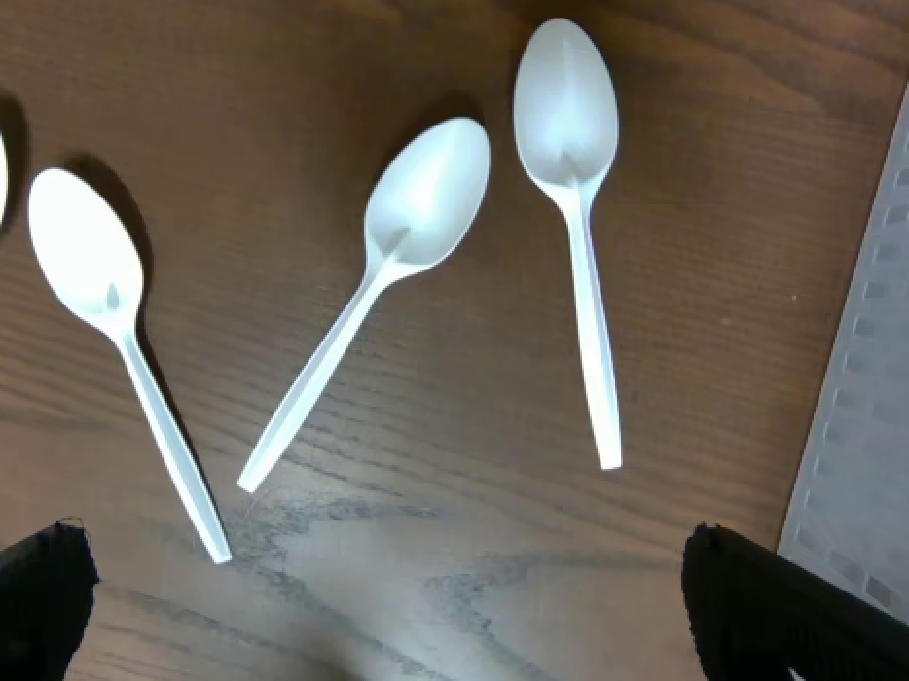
which direction should the robot hand go, and how much, to face the white plastic spoon at (435, 181) straight on
Right: 2.1 centimetres, up: 2.2 centimetres

Compute the distance along the gripper's forward axis from the finger tips to the white plastic spoon at (435, 181).
Approx. 16.1 centimetres

